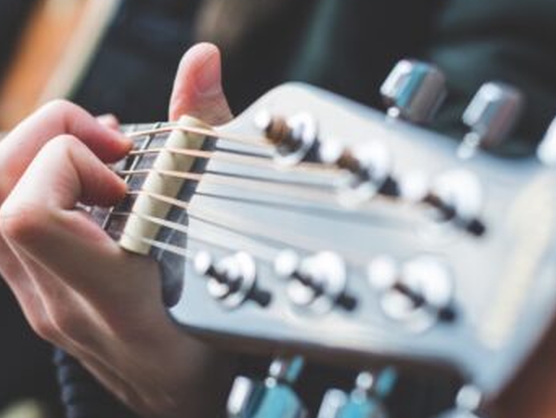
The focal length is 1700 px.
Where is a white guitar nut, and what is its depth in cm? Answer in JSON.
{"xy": [161, 186], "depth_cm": 51.6}
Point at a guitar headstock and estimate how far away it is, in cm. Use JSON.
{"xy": [358, 248], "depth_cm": 45.3}
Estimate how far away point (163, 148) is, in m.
0.519
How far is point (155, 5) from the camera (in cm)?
75.8
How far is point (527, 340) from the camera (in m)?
0.398
